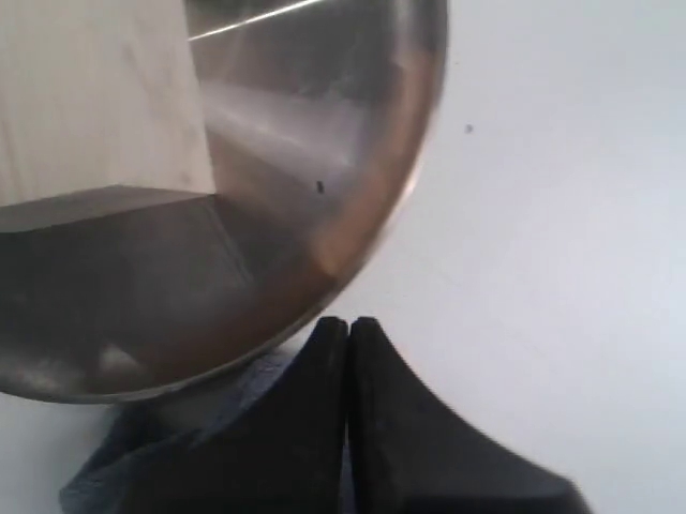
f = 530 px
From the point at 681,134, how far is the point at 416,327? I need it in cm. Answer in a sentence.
The distance separating the point at 681,134 and the point at 416,327 is roughly 12.1 cm.

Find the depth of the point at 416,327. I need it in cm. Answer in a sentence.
Looking through the camera, the point at 416,327 is about 20.7 cm away.

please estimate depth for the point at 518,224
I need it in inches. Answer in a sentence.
From the viewpoint of this photo, the point at 518,224 is 8.0 in away.

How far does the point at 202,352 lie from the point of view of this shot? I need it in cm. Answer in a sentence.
In camera coordinates, the point at 202,352 has a depth of 20.5 cm.

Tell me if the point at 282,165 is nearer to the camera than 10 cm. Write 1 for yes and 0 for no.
0

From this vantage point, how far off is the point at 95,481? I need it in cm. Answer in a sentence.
In camera coordinates, the point at 95,481 has a depth of 18.8 cm.

